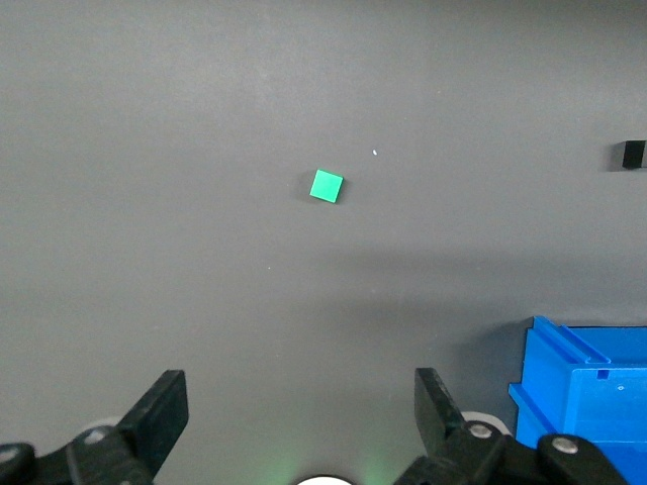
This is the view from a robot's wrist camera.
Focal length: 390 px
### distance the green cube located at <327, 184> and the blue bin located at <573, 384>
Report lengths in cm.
Approximately 39.4 cm.

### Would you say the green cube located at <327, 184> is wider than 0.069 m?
No.

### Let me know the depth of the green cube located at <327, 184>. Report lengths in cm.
Approximately 53.6 cm.

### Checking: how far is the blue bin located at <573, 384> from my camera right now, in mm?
Approximately 466 mm.

